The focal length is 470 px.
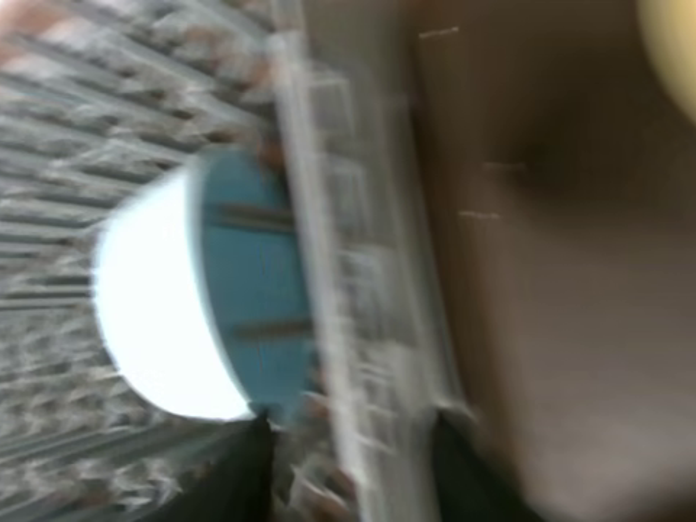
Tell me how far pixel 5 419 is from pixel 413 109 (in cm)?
42.9

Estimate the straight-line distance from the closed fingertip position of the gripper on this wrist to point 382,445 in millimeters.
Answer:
83

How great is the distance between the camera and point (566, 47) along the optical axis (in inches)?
8.34

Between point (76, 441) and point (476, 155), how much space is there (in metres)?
0.353

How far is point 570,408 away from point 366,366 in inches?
3.96

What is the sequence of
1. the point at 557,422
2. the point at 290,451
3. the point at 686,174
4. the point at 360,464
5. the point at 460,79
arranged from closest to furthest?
the point at 360,464 → the point at 686,174 → the point at 557,422 → the point at 460,79 → the point at 290,451

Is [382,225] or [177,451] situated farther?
[177,451]

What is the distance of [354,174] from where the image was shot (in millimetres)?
198

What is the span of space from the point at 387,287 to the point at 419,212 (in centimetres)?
5.5

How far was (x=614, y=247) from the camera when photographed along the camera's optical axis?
0.200m

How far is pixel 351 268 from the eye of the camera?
0.183m

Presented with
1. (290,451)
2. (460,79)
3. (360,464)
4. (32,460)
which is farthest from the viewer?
(32,460)

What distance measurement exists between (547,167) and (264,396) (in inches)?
6.28

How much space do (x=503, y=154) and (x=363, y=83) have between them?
7.5 cm

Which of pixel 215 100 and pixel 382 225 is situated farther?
pixel 215 100

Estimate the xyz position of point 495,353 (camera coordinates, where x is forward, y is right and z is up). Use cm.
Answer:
(22.3, 7.0, -4.4)

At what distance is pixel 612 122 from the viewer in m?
0.202

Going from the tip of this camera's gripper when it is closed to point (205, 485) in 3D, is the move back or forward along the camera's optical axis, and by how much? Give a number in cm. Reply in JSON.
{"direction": "back", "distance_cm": 3.4}

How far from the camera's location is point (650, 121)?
195mm

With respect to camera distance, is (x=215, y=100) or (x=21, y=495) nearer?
(x=215, y=100)

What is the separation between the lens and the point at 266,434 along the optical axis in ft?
0.260

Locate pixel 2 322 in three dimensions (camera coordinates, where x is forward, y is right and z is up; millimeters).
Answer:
(416, -305, -54)

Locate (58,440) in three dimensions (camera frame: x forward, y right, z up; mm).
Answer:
(368, -226, -140)

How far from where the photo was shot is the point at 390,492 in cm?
16.7

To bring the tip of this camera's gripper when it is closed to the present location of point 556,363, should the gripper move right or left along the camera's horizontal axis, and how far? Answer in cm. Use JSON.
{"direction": "right", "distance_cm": 9.3}

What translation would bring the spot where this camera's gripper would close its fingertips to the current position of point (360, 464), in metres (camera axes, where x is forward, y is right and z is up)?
(0.055, 0.004, -0.031)

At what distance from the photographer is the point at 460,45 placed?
0.774ft
